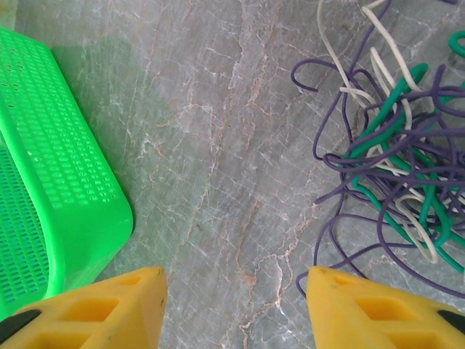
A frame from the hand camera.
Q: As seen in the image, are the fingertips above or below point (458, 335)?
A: The fingertips appear above point (458, 335) in the image.
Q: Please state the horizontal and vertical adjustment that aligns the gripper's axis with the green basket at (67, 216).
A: Shift 14.0 cm left and 6.3 cm down.
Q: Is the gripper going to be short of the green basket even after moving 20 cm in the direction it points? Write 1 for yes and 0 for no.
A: 0
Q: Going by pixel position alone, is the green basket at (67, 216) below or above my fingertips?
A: In the photo, the green basket at (67, 216) is above the fingertips.
